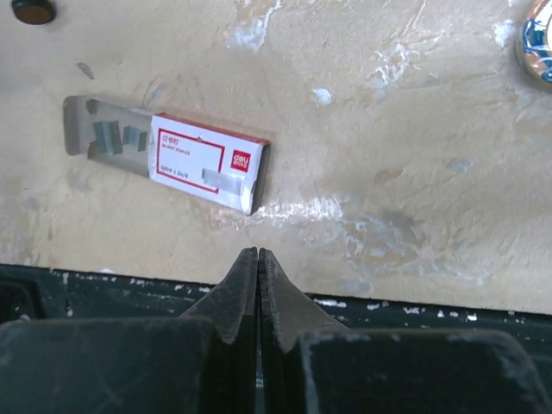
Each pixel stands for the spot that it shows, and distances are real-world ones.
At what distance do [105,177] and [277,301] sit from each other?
0.200 meters

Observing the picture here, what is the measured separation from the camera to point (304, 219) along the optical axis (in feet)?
0.670

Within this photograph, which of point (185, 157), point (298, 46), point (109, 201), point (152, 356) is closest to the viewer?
point (152, 356)

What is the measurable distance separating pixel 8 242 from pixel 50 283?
0.180 feet

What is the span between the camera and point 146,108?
21.9cm

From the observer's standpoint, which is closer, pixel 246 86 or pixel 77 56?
pixel 246 86

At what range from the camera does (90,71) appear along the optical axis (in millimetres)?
226

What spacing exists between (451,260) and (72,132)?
0.239 m

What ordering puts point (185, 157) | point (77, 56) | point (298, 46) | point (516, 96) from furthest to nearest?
point (77, 56), point (185, 157), point (298, 46), point (516, 96)

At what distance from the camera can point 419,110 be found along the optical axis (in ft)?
0.552

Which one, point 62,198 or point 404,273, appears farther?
point 62,198

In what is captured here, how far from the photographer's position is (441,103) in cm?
16.4

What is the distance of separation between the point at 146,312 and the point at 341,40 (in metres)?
0.219

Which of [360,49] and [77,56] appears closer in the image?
[360,49]

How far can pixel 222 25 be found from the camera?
0.618 feet

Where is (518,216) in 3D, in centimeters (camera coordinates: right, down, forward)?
(10.6, 0.4, 16.7)

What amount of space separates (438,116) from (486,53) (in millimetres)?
29

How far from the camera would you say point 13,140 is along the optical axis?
0.270 meters

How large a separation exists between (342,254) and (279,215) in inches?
1.59

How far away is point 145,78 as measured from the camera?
0.701ft

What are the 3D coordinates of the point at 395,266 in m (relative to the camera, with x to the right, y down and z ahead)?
(0.061, 0.031, 0.193)

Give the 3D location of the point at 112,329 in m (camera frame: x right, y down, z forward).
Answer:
(-0.014, 0.011, 0.032)

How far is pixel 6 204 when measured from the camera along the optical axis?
295 mm
